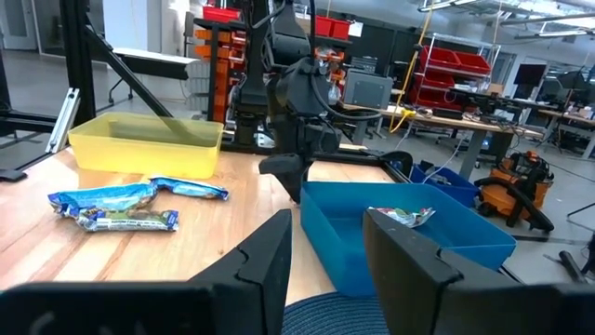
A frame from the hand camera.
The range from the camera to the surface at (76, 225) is 39.3 cm.
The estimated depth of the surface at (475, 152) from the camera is 287.4 cm.
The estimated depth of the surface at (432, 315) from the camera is 6.2 cm.
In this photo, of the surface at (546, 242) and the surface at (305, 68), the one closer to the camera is the surface at (305, 68).
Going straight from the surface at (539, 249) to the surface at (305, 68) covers 260.9 cm.
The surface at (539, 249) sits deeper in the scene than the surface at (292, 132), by 171.9 cm.
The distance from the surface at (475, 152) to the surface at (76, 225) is 318.3 cm.
